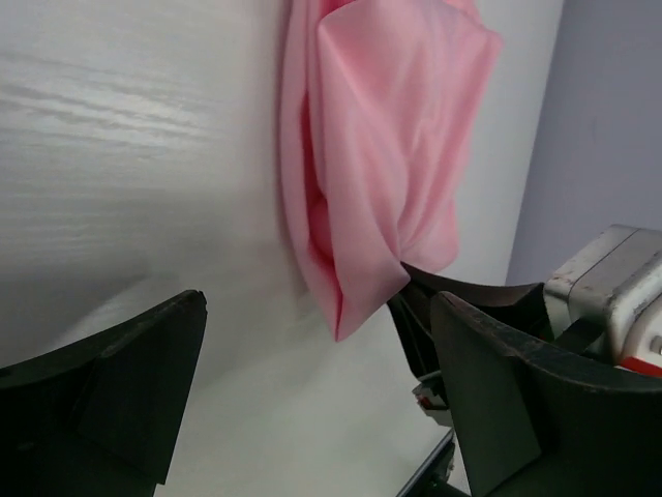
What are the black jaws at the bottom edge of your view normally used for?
Gripping and holding objects
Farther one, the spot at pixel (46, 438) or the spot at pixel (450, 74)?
the spot at pixel (450, 74)
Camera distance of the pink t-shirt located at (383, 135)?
8.9 inches
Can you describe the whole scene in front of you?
A crumpled pink cloth lies on a pale, slightly shiny surface. My dark gripper jaws are at the bottom edge of the view, and another black and silver mechanical gripper reaches in from the right beside the cloth.
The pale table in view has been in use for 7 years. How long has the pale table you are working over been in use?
The pale table has been in use for 7 years.
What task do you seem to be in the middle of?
I seem to be handling a pink cloth, perhaps to fold or move it, along with another gripper.
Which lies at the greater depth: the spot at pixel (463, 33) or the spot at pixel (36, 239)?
the spot at pixel (463, 33)
